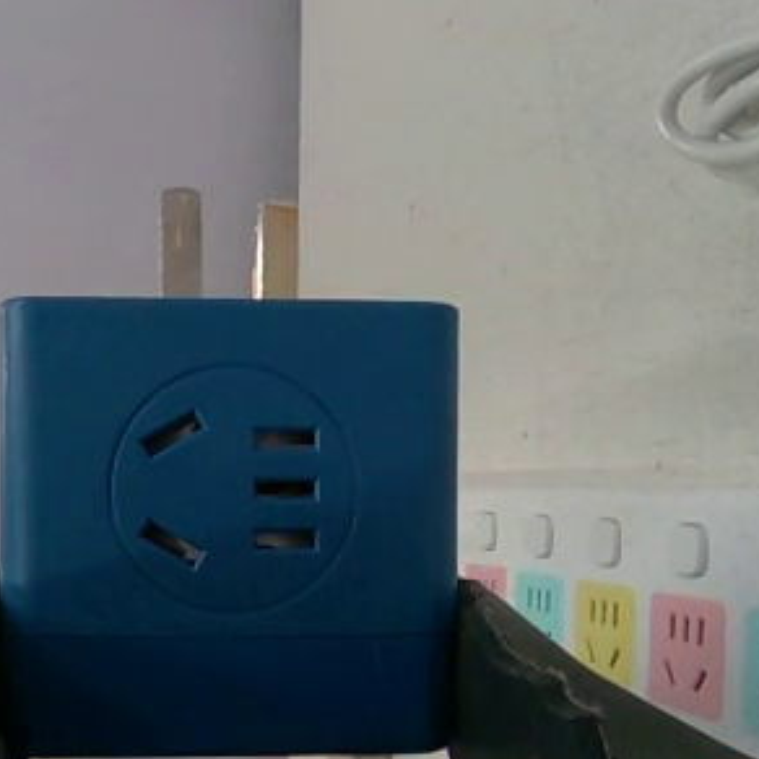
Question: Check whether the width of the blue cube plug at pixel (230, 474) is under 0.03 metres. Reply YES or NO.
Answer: NO

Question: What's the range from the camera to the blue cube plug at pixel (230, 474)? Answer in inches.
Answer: 5.1 inches

